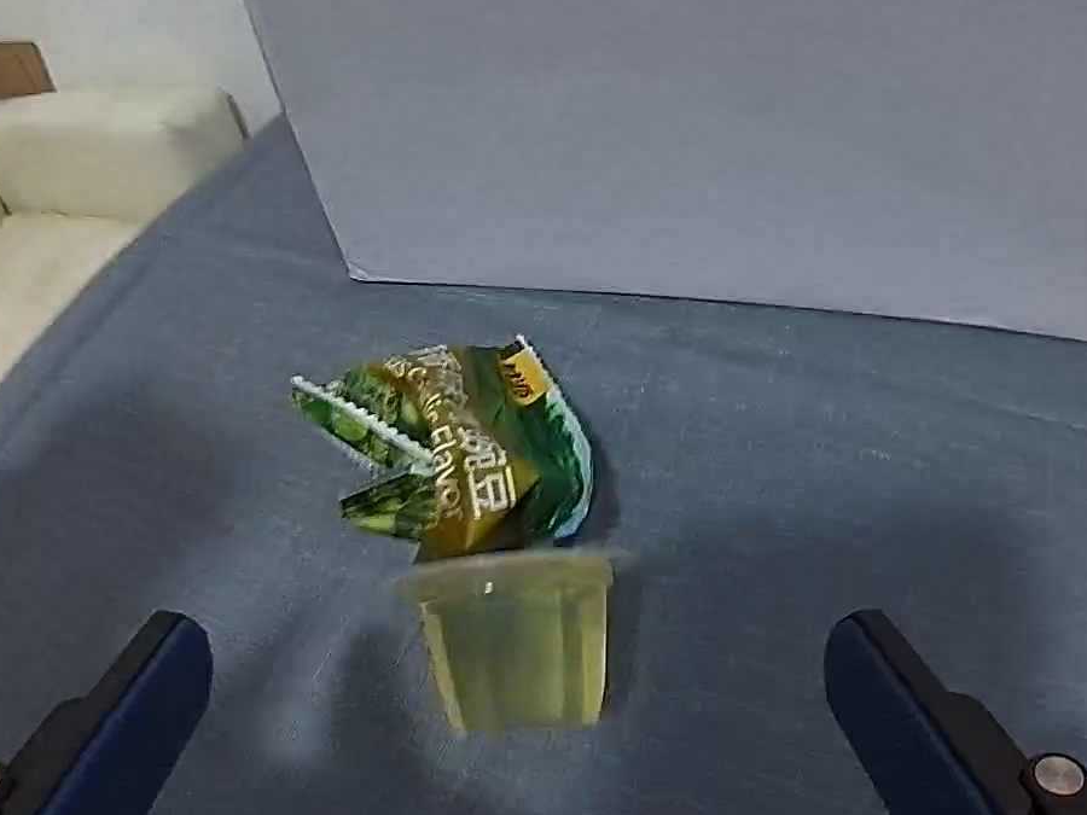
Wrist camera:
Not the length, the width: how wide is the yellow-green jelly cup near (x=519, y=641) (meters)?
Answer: approximately 0.03 m
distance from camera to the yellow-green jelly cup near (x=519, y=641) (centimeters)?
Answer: approximately 13 cm
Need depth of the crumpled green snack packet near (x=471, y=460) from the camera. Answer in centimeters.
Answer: approximately 15 cm
